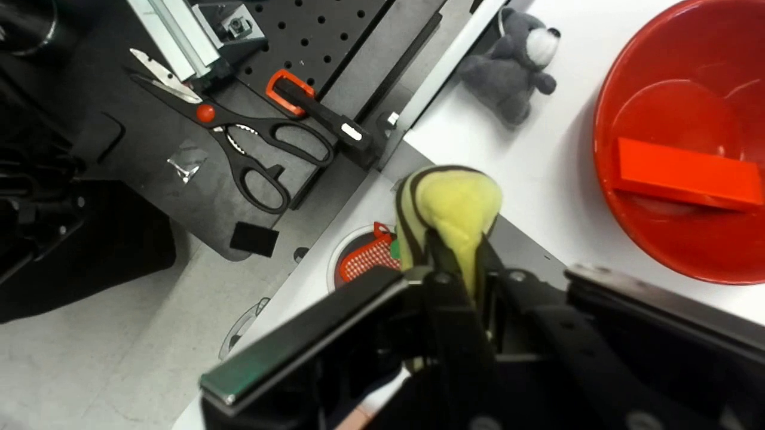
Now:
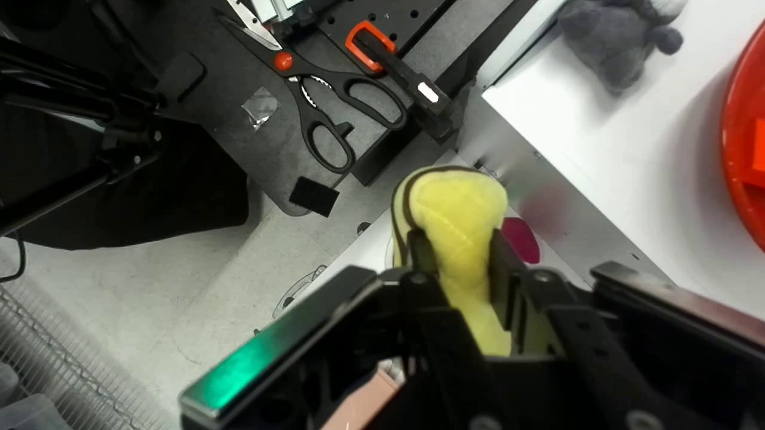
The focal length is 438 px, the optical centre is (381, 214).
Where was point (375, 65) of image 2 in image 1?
[297, 110]
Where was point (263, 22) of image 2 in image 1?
[181, 80]
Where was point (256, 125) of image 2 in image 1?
[185, 178]
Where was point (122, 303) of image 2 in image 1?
[42, 373]
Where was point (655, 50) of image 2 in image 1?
[536, 92]
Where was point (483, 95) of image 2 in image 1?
[403, 138]
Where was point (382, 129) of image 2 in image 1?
[312, 167]
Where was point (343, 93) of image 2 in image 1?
[270, 137]
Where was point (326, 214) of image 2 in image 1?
[269, 254]
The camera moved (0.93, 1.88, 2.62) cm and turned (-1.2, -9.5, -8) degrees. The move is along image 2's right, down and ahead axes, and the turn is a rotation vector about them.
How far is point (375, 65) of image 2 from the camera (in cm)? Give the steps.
Same point in image 1: (297, 110)
Lens distortion: small
Without the rotation = (297, 110) rotated by (1.2, 9.5, 8) degrees = (386, 96)
Shift in y = 96 - 65 = 31 px
Pixels from centre = 96 - 214 = -118 px
Depth = (focal length * move down - pixels from centre * move ahead) / shift = (438 * 1.88 - (-118) * 2.62) / 31 = (823.44 - (-309.16)) / 31 = 1132.6 / 31 = 36.5 cm
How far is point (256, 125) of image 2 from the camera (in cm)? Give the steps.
Same point in image 1: (185, 178)
Lens distortion: small
Without the rotation = (185, 178) rotated by (1.2, 9.5, 8) degrees = (273, 150)
Shift in y = 150 - 125 = 25 px
Pixels from centre = 150 - 214 = -64 px
Depth = (focal length * move down - pixels from centre * move ahead) / shift = (438 * 1.88 - (-64) * 2.62) / 25 = (823.44 - (-167.68)) / 25 = 991.12 / 25 = 39.6 cm
